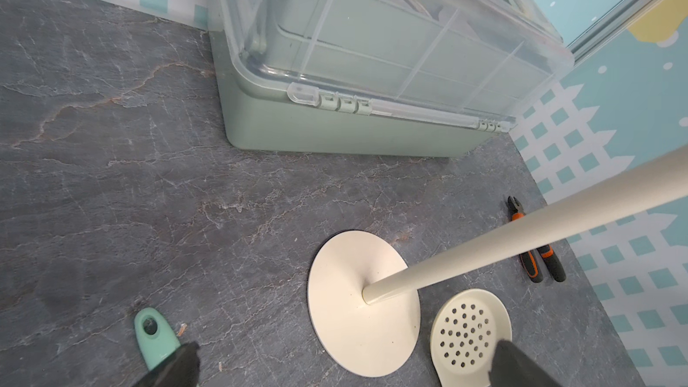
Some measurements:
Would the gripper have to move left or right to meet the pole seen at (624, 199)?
right

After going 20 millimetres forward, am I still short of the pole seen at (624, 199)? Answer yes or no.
yes

